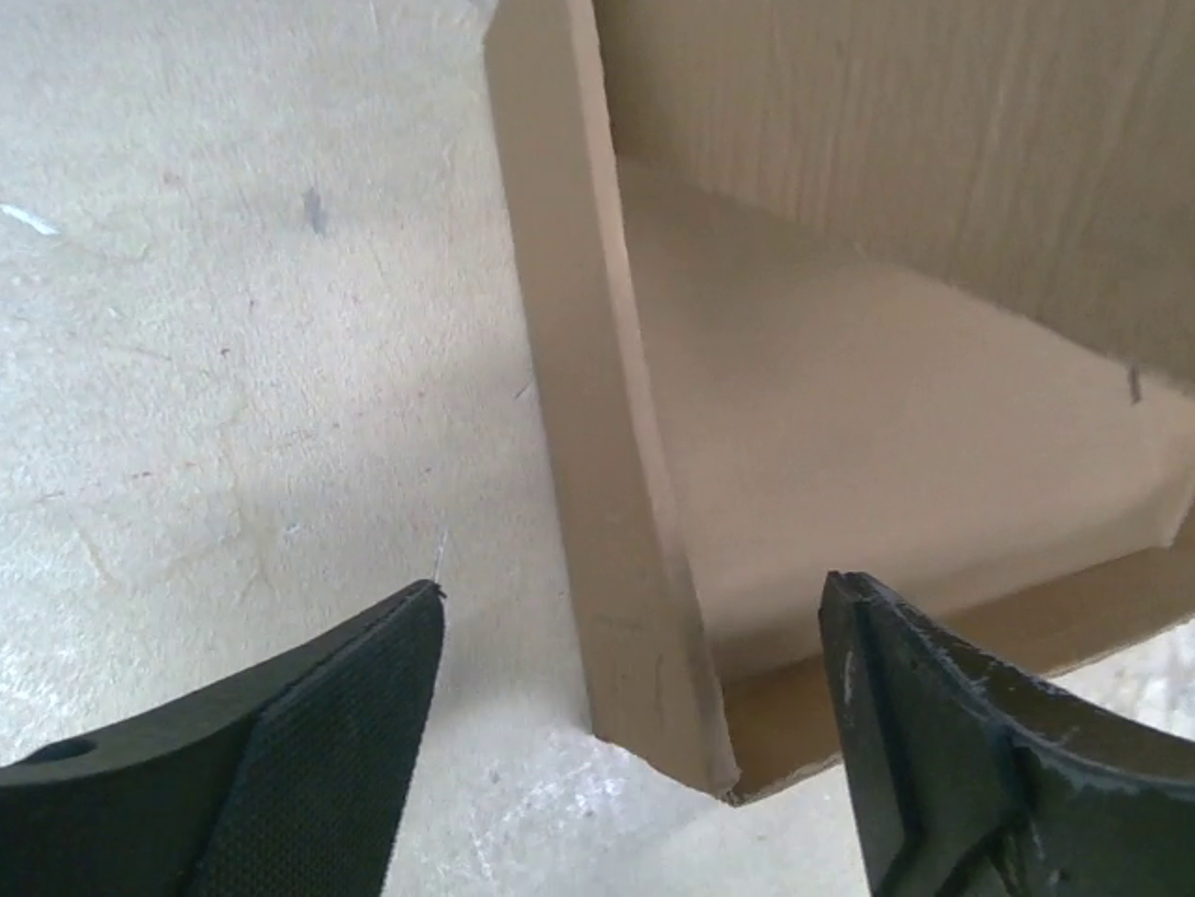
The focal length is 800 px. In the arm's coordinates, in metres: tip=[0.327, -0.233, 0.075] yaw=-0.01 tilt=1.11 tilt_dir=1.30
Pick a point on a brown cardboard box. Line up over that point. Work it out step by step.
Brown cardboard box: at (815, 415)
Going straight down, the gripper lands at: (539, 595)
Gap right in the picture ≈ 0.082 m
Gap up in the picture ≈ 0.055 m
Picture right, in the arm's axes = (cos(yaw), sin(yaw)) = (cos(-0.01), sin(-0.01)) = (1.000, -0.010)
Picture up, in the arm's axes = (-sin(yaw), cos(yaw)) = (0.010, 1.000)
Move = gap right × picture right + gap up × picture up = 0.082 × (1.000, -0.010) + 0.055 × (0.010, 1.000) = (0.083, 0.054) m
New position = tip + move = (0.327, -0.233) + (0.083, 0.054) = (0.410, -0.179) m
Distance to move = √(0.083² + 0.054²) = 0.099 m
Already lined up (within 0.02 m)? 0.099 ≥ 0.02, so no
